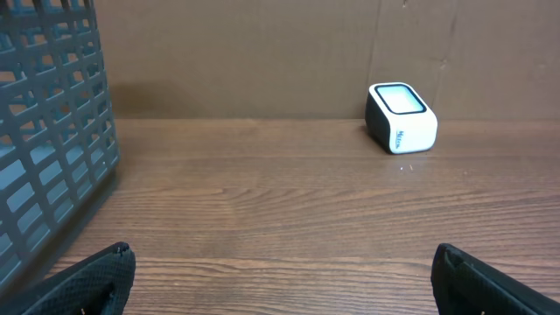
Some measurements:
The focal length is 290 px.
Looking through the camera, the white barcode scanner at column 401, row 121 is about 459 mm away.
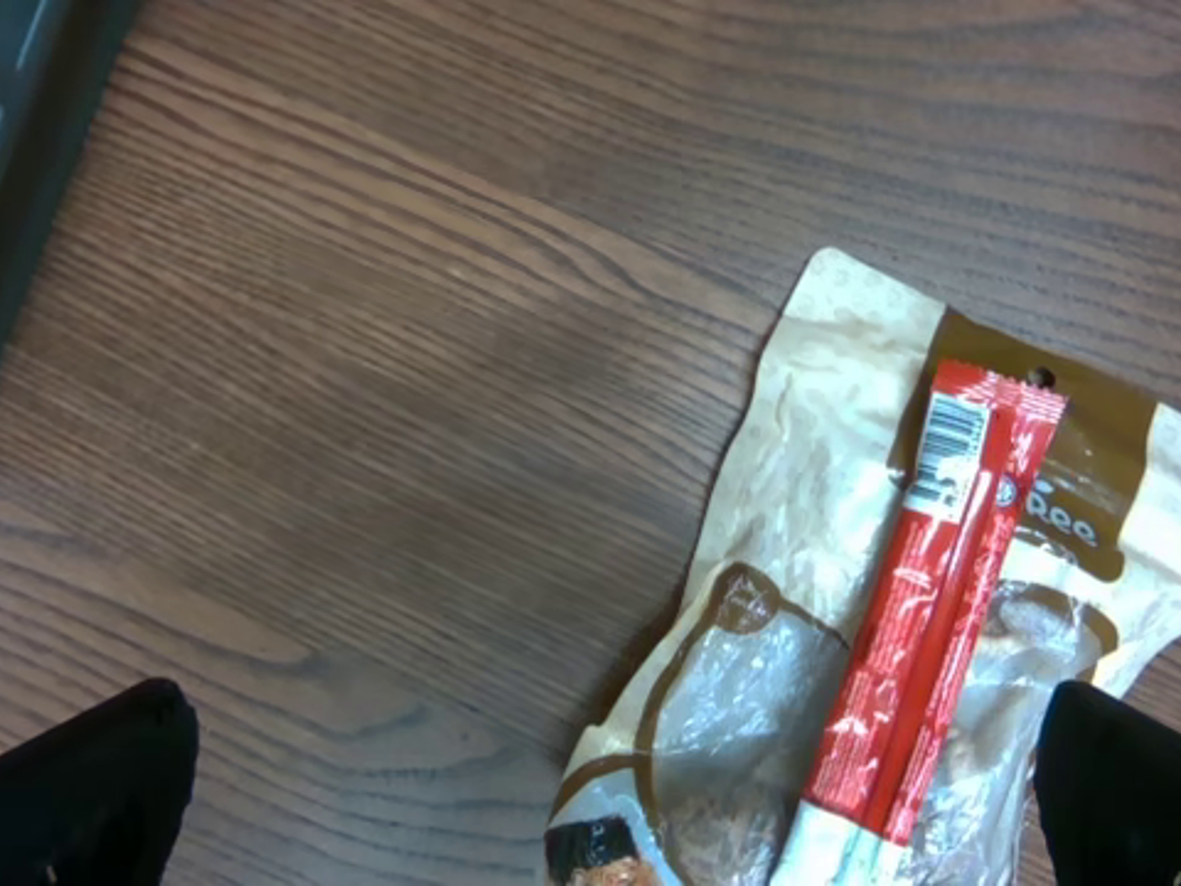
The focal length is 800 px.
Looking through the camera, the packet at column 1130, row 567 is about 224 mm away.
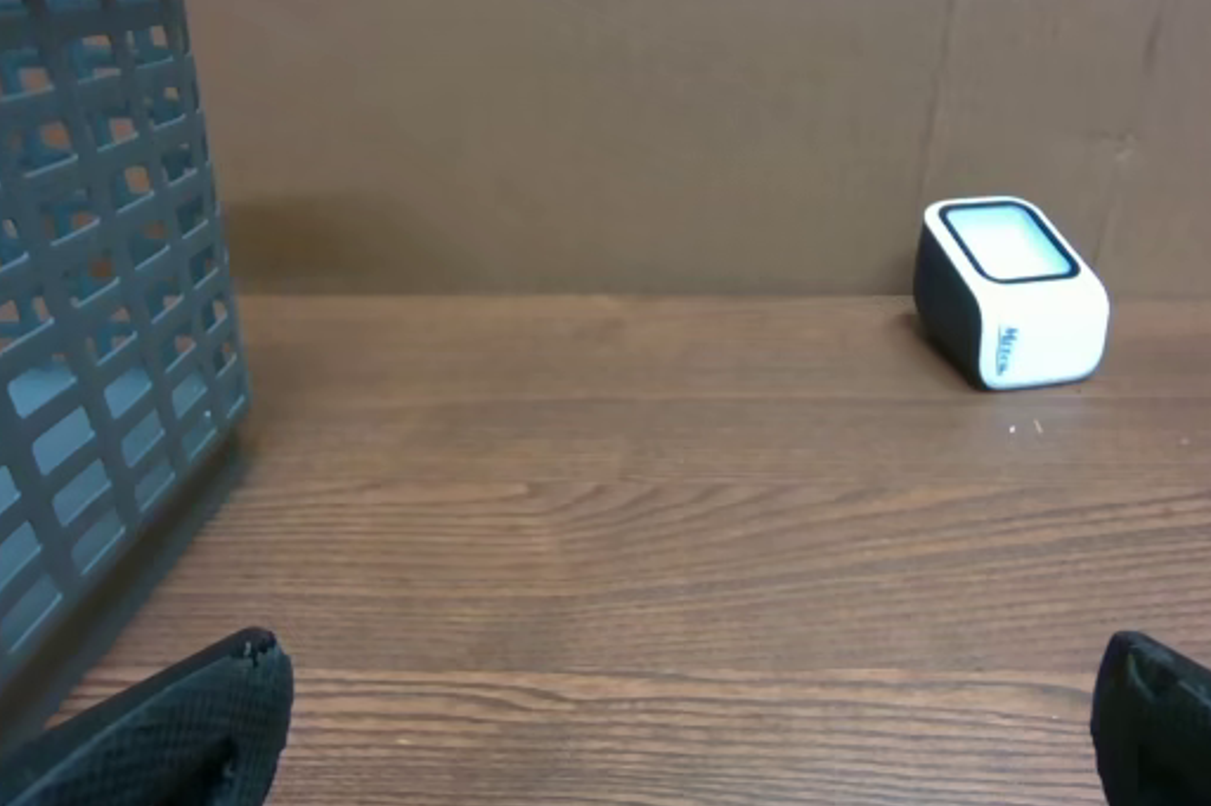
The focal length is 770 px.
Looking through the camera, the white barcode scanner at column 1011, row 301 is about 459 mm away.
